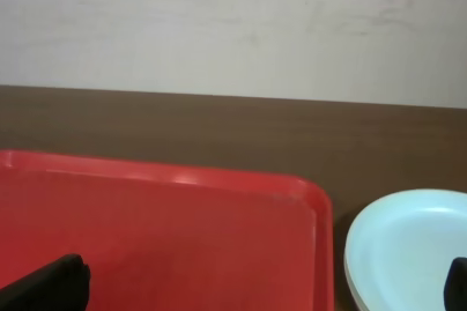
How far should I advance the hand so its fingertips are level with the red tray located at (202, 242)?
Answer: ~19.3 centimetres
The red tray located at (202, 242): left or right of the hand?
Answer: left
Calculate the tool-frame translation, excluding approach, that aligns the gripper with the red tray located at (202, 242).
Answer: 5.6 centimetres to the left and 15.3 centimetres down
